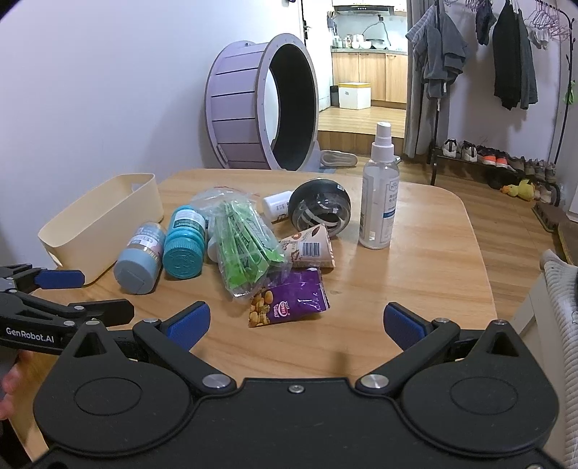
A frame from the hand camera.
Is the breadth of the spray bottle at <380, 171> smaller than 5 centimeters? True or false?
True.
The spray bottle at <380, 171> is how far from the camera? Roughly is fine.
Around 25 centimeters.
